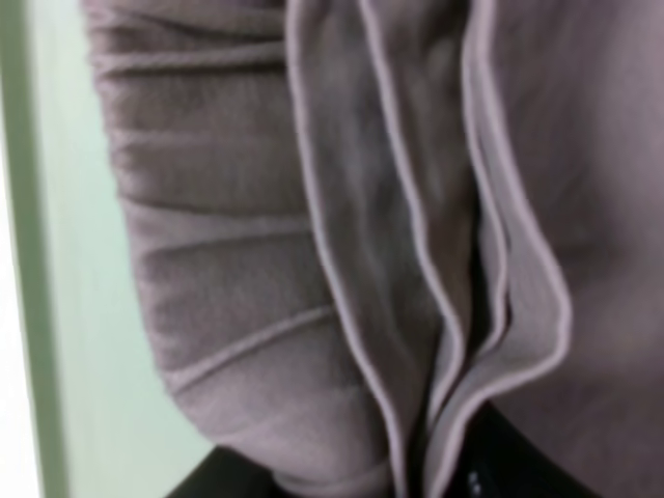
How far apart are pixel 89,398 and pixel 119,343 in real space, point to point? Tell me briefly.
Close to 3.0 centimetres.
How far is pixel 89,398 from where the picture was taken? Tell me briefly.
26.1 centimetres or so.
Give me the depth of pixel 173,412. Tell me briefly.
The depth is 25.1 centimetres.
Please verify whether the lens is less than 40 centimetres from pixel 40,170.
yes
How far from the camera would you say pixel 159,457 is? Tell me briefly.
Approximately 25.7 centimetres.
